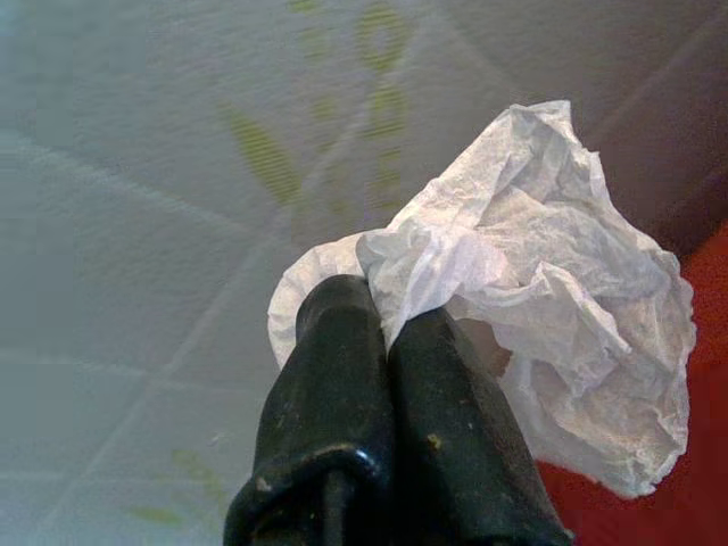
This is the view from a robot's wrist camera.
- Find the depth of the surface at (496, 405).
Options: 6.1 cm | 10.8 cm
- 6.1 cm
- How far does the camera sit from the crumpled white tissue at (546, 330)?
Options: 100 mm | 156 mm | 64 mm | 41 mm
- 100 mm
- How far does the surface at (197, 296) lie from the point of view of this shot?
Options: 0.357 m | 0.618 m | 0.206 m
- 0.206 m
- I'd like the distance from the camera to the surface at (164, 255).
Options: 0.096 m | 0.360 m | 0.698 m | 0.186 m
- 0.186 m
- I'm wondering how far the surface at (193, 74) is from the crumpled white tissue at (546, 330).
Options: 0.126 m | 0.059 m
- 0.126 m
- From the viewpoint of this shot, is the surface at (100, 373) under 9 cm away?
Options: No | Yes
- No
